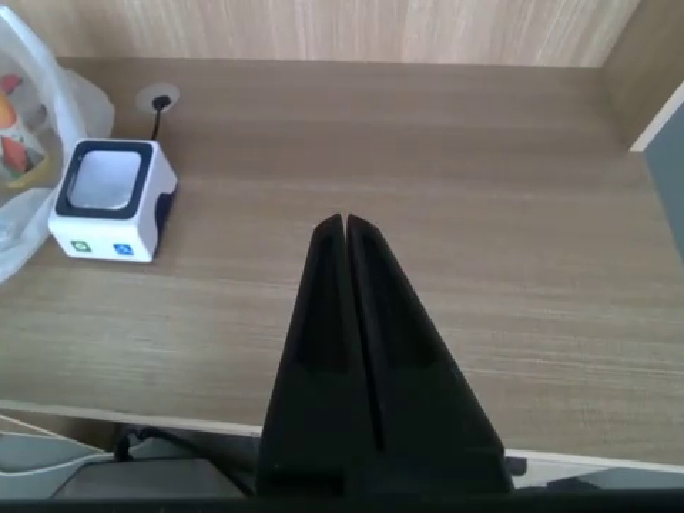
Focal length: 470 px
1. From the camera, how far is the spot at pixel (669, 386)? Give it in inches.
About 17.2 inches
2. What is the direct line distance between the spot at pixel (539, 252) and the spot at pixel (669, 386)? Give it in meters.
About 0.161 meters
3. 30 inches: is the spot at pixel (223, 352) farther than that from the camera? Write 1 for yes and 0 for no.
0
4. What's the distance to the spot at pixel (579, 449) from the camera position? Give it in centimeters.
About 40.5 centimeters
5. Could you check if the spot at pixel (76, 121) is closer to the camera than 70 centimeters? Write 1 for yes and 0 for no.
1
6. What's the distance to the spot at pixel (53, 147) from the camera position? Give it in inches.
About 21.4 inches
